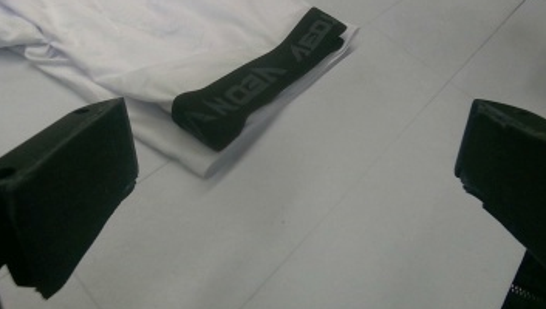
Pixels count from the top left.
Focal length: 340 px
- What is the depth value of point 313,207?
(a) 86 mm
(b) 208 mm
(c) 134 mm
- b
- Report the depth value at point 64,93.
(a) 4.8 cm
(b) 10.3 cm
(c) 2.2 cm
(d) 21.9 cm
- d
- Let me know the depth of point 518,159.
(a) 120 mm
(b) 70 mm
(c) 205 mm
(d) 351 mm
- b
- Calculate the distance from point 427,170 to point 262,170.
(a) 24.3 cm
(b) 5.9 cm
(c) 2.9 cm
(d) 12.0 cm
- d
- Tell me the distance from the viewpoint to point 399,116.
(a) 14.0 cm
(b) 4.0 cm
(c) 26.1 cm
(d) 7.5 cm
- c
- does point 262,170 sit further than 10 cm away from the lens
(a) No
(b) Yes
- b
